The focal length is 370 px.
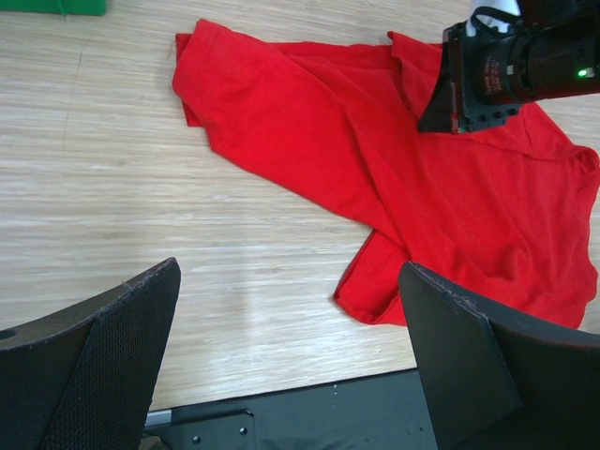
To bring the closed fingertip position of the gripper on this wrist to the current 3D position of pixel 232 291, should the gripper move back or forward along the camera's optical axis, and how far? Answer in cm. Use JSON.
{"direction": "forward", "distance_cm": 20.0}

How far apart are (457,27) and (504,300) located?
0.992ft

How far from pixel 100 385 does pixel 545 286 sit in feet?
1.716

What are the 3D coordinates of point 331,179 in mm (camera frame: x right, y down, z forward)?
(33, -52, 402)

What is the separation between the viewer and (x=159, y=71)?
1.210ft

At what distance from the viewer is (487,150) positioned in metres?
0.486

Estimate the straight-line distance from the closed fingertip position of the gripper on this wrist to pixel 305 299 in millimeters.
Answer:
228

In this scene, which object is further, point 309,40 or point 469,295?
point 309,40

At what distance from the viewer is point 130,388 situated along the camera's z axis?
4.12 inches

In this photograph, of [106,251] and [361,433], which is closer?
[106,251]

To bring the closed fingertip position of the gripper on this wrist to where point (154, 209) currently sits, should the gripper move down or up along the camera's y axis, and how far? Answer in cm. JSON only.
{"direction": "up", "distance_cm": 3.5}

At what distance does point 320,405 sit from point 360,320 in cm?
9.1

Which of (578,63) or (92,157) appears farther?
(92,157)

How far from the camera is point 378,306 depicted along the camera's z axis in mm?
391

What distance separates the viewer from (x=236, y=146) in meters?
0.373

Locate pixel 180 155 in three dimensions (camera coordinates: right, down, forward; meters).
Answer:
(-0.118, -0.070, 0.359)

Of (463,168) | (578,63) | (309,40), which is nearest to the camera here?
(578,63)

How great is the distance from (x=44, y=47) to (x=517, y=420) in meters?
0.439

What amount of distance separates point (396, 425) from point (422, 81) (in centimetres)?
39.7

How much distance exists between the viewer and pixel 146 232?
1.102 feet

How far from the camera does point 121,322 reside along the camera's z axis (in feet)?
0.324

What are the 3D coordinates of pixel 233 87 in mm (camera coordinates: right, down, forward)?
(-67, -140, 367)

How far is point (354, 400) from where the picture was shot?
0.363 metres

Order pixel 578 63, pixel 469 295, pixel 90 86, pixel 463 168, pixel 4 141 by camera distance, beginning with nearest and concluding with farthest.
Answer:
1. pixel 469 295
2. pixel 578 63
3. pixel 4 141
4. pixel 90 86
5. pixel 463 168

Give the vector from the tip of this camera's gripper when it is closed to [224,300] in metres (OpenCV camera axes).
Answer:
(-0.068, 0.051, 0.197)

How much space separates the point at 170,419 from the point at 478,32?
17.10 inches

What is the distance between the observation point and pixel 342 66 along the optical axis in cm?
43.6
